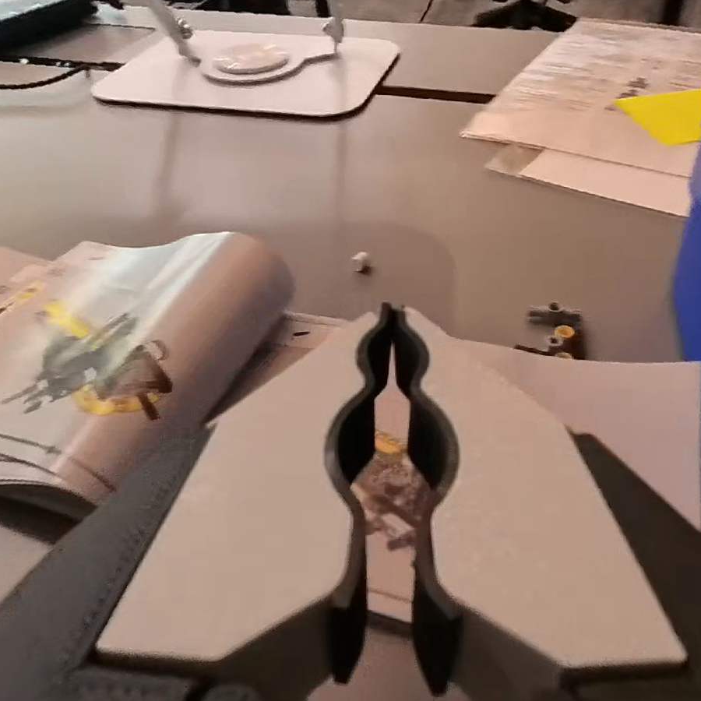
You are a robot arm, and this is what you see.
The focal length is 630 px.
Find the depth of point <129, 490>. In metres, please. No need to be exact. 0.09 metres.
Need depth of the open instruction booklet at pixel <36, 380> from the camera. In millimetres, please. 264 millimetres.
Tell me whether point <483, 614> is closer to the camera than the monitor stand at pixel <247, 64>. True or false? True.
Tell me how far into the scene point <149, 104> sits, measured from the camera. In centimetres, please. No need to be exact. 50 centimetres.
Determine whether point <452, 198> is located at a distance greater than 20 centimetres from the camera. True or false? True.
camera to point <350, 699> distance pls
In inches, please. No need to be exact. 7 inches.
